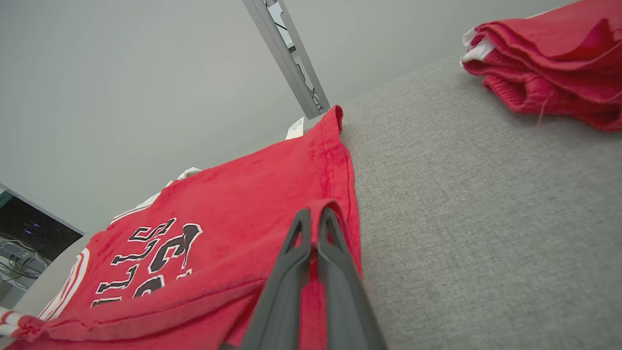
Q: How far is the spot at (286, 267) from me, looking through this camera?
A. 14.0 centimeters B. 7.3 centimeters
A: B. 7.3 centimeters
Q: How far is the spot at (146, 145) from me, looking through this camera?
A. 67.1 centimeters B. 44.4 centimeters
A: A. 67.1 centimeters
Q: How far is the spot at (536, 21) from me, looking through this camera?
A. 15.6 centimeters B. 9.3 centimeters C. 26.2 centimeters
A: A. 15.6 centimeters
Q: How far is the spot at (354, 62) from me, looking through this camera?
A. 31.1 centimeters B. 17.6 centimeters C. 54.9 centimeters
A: C. 54.9 centimeters
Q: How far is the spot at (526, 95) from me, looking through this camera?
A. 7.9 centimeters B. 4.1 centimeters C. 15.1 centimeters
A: C. 15.1 centimeters
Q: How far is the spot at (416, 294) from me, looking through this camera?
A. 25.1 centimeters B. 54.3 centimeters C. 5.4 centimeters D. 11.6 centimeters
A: D. 11.6 centimeters
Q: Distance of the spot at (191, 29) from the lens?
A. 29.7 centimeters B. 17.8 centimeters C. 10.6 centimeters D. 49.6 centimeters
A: D. 49.6 centimeters
